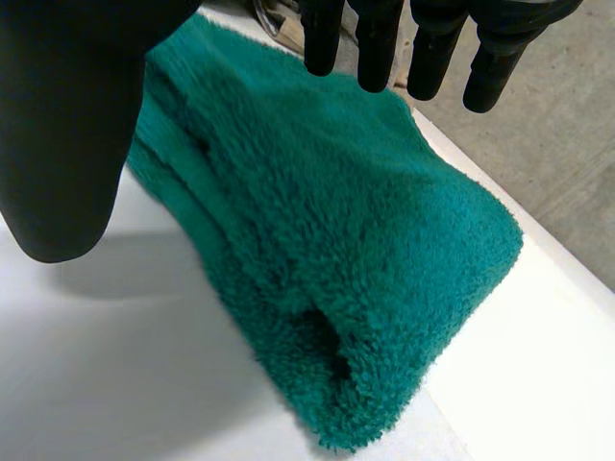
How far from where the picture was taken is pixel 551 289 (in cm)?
34.5

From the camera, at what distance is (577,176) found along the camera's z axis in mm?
565

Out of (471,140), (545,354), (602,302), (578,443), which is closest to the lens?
(578,443)

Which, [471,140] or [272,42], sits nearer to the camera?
[272,42]

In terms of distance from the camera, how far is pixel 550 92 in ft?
1.938

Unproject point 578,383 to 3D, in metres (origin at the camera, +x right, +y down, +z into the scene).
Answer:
(0.170, 0.097, 0.233)

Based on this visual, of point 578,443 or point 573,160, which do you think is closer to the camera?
point 578,443

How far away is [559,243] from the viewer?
1.897 feet

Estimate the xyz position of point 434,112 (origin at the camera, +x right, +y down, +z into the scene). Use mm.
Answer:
(251, -221, 726)

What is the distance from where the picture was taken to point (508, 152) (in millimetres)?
633

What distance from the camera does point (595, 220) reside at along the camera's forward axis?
21.61 inches

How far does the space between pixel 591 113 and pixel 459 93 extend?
0.211m

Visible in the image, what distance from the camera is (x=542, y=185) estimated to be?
59.7 cm

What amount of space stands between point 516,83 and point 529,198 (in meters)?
0.194

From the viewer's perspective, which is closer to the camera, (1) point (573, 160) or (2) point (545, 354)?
(2) point (545, 354)

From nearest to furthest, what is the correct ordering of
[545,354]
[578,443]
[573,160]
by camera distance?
[578,443] < [545,354] < [573,160]

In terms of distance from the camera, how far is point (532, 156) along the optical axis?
0.607m

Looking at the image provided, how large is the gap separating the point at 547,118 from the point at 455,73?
0.609 feet

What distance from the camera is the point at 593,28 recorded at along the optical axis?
0.553 meters

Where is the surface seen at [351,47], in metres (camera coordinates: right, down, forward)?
(0.058, -0.222, 0.465)

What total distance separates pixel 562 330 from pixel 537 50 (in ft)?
1.692

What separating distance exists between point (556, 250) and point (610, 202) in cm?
11.7

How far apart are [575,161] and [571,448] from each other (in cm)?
51.7
